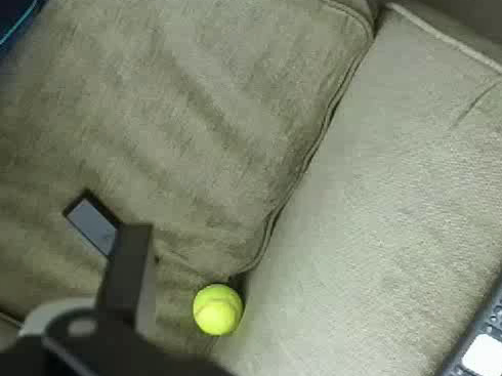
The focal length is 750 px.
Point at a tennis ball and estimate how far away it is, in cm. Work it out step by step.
Pixel: (217, 308)
Edge pixels: (218, 284), (218, 336)
Size in pixels = 336 - 284 = 52 px
Actual size ~ 4.3 cm
Depth = focal length * actual size / size in pixels = 750 * 4.3 / 52 = 62.0 cm
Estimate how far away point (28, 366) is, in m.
0.11
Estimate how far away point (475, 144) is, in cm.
51.1
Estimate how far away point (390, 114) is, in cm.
54.1
